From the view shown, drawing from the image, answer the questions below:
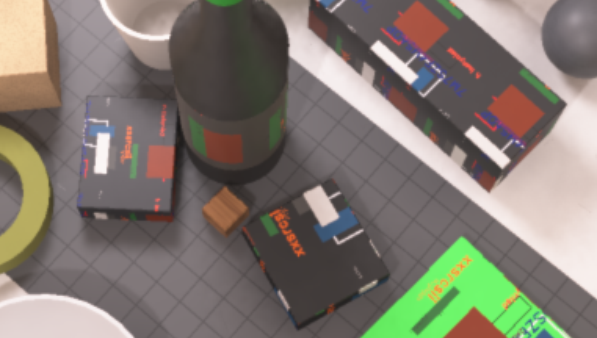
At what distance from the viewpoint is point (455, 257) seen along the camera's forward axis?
3.385 feet

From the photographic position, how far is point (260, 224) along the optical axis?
1021 millimetres

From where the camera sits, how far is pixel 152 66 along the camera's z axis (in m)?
1.08

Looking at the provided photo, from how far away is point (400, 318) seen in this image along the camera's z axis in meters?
1.02

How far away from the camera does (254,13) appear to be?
0.84 meters

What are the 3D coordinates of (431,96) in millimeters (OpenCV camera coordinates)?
(94, -52, 1010)

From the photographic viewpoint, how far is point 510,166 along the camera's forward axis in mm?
1025

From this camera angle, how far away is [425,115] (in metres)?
1.04

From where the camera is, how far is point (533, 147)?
1060mm

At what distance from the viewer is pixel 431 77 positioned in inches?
39.91
